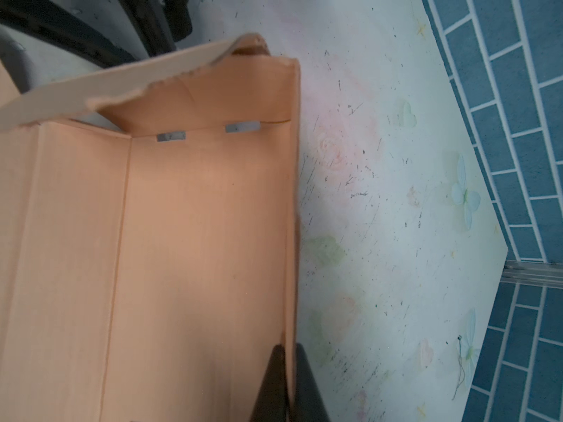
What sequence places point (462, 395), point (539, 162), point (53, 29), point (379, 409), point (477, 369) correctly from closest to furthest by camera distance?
1. point (53, 29)
2. point (379, 409)
3. point (462, 395)
4. point (539, 162)
5. point (477, 369)

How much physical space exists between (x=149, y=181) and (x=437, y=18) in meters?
0.471

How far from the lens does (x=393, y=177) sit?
29.6cm

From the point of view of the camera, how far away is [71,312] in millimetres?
114

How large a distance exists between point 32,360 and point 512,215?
26.83 inches

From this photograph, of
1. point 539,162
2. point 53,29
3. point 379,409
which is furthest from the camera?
point 539,162

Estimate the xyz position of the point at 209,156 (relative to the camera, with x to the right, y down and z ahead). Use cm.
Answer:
(-3.7, -2.6, 12.5)

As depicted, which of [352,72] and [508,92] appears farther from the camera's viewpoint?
[508,92]

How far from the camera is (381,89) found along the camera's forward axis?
0.294 m

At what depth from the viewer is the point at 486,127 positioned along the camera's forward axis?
412 millimetres

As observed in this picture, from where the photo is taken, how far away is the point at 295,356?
74 millimetres

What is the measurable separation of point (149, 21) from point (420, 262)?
13.84 inches

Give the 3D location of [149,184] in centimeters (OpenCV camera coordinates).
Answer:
(-7.3, -1.3, 13.4)

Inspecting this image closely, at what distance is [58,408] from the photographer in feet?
0.355

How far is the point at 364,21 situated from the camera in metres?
0.285

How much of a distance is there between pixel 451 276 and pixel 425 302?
85 mm

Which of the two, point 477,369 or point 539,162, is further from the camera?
point 477,369

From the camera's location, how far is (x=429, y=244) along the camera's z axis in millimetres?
332

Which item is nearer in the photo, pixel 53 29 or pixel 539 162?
pixel 53 29

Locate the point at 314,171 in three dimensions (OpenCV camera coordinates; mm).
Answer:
(31, -34, 226)

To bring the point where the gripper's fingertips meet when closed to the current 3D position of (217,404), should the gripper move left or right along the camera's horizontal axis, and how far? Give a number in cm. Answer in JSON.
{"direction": "left", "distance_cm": 3.3}

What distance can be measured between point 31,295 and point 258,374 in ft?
0.349

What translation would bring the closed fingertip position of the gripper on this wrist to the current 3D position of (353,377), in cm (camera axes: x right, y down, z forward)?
(7.3, 10.4, 14.2)

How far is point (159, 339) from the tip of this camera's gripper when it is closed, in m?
0.074

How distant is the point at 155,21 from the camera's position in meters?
0.089

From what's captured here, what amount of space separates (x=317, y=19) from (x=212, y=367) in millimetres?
290

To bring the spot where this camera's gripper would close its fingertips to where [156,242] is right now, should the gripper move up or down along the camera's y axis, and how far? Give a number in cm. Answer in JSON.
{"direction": "up", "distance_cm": 3.8}
